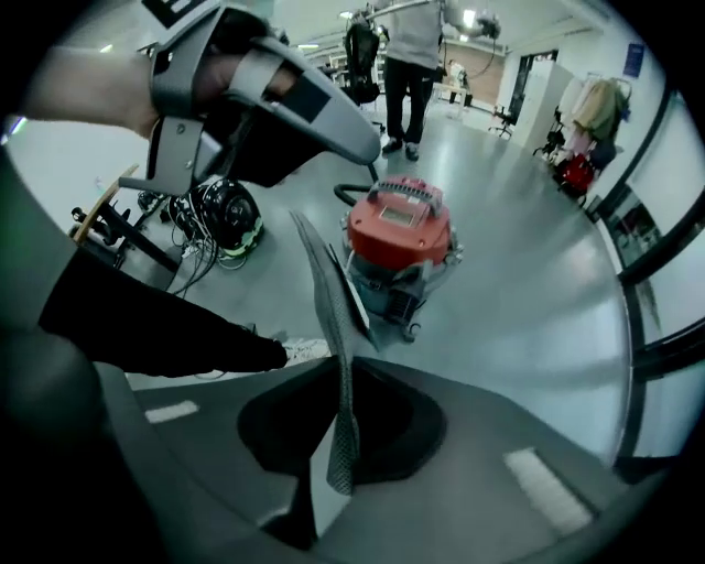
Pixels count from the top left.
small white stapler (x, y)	Small white stapler not visible.
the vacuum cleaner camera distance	29.2 centimetres.
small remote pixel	Not in frame.
